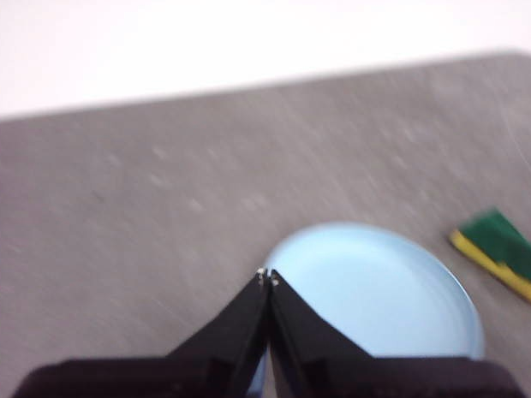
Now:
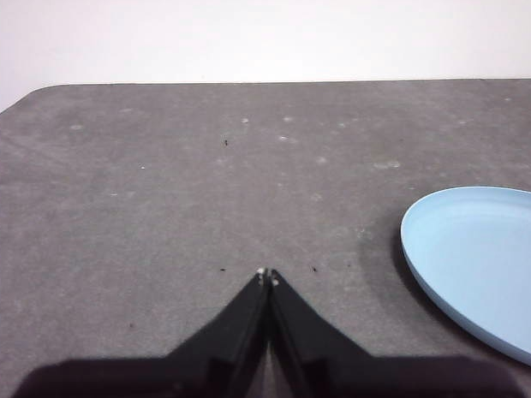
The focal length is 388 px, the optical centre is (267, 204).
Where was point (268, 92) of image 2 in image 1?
[137, 118]
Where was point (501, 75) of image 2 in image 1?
[352, 70]
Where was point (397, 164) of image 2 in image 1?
[264, 199]
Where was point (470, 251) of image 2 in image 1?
[320, 290]
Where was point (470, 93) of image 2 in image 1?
[326, 97]
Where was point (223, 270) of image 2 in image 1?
hidden
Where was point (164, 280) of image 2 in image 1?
hidden
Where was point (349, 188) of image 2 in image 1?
[223, 237]
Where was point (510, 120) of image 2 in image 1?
[358, 126]
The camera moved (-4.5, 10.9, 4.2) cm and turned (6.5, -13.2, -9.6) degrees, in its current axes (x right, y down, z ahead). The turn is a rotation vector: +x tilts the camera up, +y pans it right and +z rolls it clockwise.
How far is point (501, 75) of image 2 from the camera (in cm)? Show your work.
Same point in image 1: (352, 70)
Lens distortion: small
With the camera's turn undone = (352, 70) rotated by (-6.5, 13.2, 9.6) degrees = (467, 133)
Shift in y = 133 − 75 = 58 px
Pixels from centre = 133 − 204 = -71 px
Depth = (focal length × move down − pixels from centre × move ahead) / shift = (388 × 10.9 − (-71) × 4.2) / 58 = (4229.2 − (-298.2)) / 58 = 4527.4 / 58 = 78.1 cm
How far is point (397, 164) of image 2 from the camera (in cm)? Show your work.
Same point in image 1: (264, 199)
Lens distortion: small
With the camera's turn undone = (264, 199) rotated by (-6.5, 13.2, 9.6) degrees = (352, 251)
Shift in y = 251 − 164 = 87 px
Pixels from centre = 251 − 204 = 47 px
Depth = (focal length × move down − pixels from centre × move ahead) / shift = (388 × 10.9 − 47 × 4.2) / 87 = (4229.2 − 197.4) / 87 = 4031.8 / 87 = 46.3 cm
